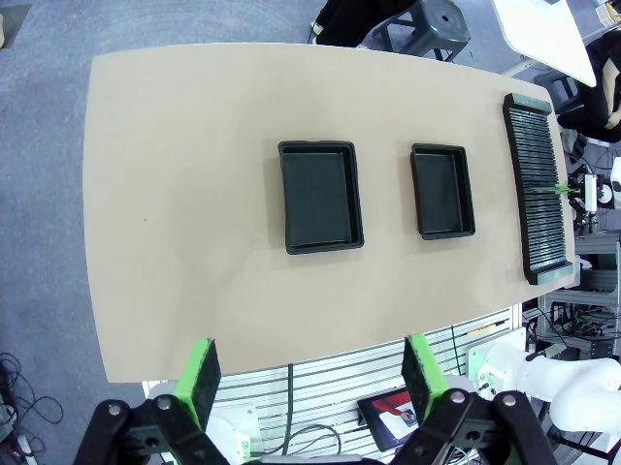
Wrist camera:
**What is the depth value of the point at (198, 325)? Tell me briefly.**
55.2 cm or so.

**What's the distance from my viewpoint to the point at (138, 271)? Tell me briefly.**
52.7 cm, roughly.

**Could you estimate how far the point at (361, 262) is from the camera? Tell me briefly.**
Somewhere near 63.5 cm.

**The point at (379, 52) — depth? Tell me briefly.**
Close to 66.0 cm.

**Depth reading at the point at (399, 439)? Tell me briefly.**
Estimated at 68.2 cm.

**What's the distance from my viewpoint to the point at (314, 334)? Tell me briefly.**
Looks like 60.7 cm.

**How far apart are the point at (361, 262) and the point at (314, 334) in real space, point to point? Tell me briefly.**
Estimated: 15.7 cm.

